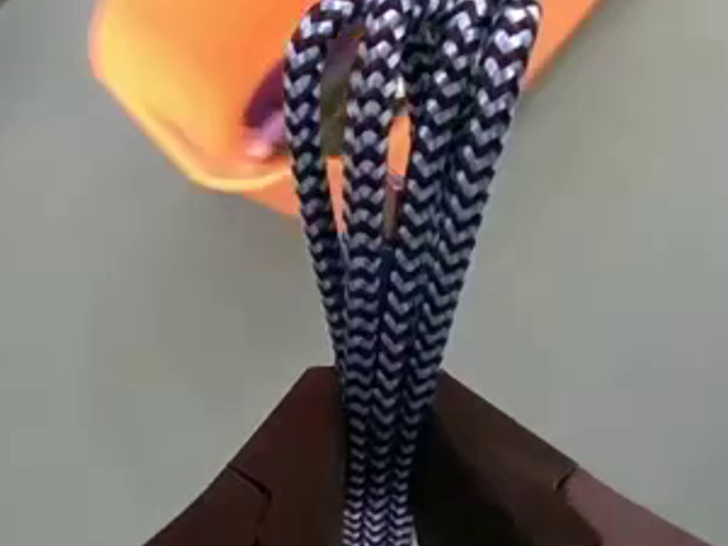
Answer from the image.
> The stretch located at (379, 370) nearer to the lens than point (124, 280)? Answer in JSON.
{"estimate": true}
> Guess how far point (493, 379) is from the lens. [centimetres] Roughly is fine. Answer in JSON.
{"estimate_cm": 25}
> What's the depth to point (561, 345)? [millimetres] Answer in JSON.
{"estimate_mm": 241}
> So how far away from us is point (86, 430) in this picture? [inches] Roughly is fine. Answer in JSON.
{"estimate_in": 13}
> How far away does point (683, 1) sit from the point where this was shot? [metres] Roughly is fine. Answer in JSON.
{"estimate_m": 0.26}
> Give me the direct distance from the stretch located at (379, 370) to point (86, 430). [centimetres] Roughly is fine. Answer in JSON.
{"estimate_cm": 28}
